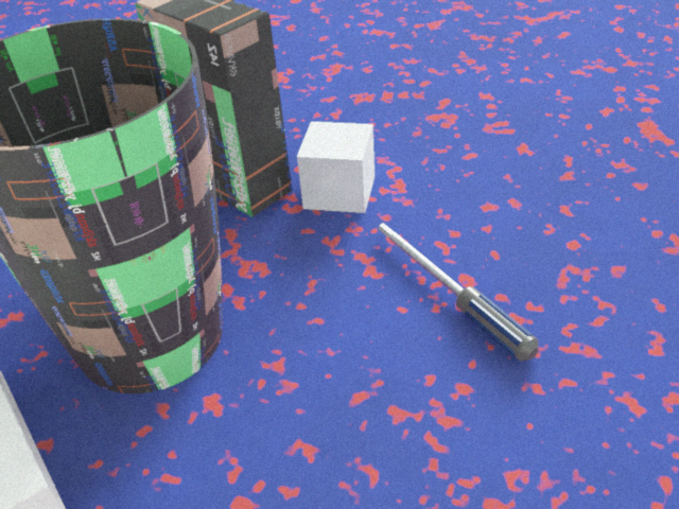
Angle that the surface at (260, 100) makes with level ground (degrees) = 90
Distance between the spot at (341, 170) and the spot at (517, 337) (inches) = 5.3
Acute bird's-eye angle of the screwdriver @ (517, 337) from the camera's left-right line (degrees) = 56
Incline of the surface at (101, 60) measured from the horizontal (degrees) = 88
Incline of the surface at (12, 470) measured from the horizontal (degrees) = 0
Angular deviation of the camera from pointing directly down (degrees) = 49
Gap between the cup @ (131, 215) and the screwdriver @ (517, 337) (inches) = 3.6
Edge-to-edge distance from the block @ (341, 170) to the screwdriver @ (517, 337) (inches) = 0.9
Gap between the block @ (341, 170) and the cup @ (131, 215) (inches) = 3.0
